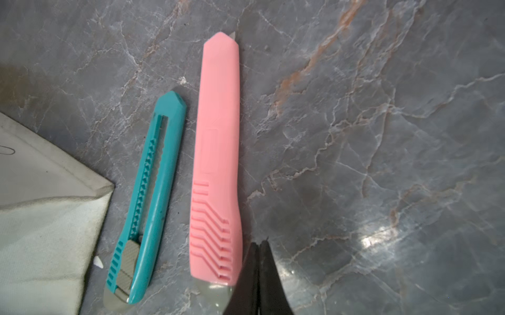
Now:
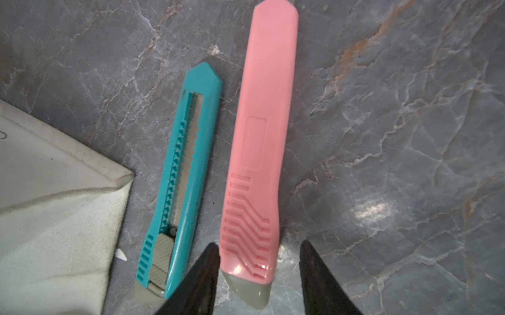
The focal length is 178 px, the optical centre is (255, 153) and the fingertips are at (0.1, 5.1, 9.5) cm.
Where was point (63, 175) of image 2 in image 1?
[53, 185]
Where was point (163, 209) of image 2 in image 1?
[132, 217]
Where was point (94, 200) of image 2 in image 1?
[75, 208]
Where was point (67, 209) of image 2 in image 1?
[50, 214]
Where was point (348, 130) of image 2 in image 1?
[288, 147]
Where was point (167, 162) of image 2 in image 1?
[138, 174]
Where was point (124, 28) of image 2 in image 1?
[115, 64]
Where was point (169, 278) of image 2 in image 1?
[135, 284]
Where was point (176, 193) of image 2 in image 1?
[145, 202]
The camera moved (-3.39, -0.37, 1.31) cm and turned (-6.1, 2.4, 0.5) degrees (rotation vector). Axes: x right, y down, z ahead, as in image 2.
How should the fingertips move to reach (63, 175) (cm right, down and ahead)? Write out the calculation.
Match in image 1: (53, 185)
Lens distortion: small
Without the rotation = (53, 185) rotated by (6.1, -2.4, -0.5) degrees = (38, 169)
Disparity in x = 38 - 63 = -25 px
Pixels from centre = 38 - 255 = -217 px
Depth = (focal length * move right - pixels from centre * move ahead) / disparity = (178 * (-3.39) - (-217) * 1.31) / (-25) = (-603.42 - (-284.27)) / (-25) = -319.15 / (-25) = 12.8 cm
Right of the camera = (x - centre x) * depth / focal length = (63 - 255) * 12.8 / 178 = -13.8 cm
Down from the camera = (y - centre y) * depth / focal length = (175 - 153) * 12.8 / 178 = 1.6 cm
Offset = (right, down, depth) - fingertips = (-13.8, 1.6, 12.8) - (0.1, 5.1, 9.5) = (-13.9, -3.5, 3.3) cm
Would the fingertips close on that exact spot? no
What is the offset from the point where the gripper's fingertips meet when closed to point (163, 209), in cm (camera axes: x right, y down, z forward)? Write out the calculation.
Match in image 1: (132, 217)
Lens distortion: small
Without the rotation = (132, 217) rotated by (6.1, -2.4, -0.5) degrees = (125, 199)
Disparity in x = 125 - 163 = -38 px
Pixels from centre = 125 - 255 = -130 px
Depth = (focal length * move right - pixels from centre * move ahead) / disparity = (178 * (-3.39) - (-130) * 1.31) / (-38) = (-603.42 - (-170.3)) / (-38) = -433.12 / (-38) = 11.4 cm
Right of the camera: about -5.9 cm
Down from the camera: about 3.4 cm
Offset = (right, down, depth) - fingertips = (-5.9, 3.4, 11.4) - (0.1, 5.1, 9.5) = (-6.0, -1.7, 1.9) cm
Would the fingertips close on that exact spot? no
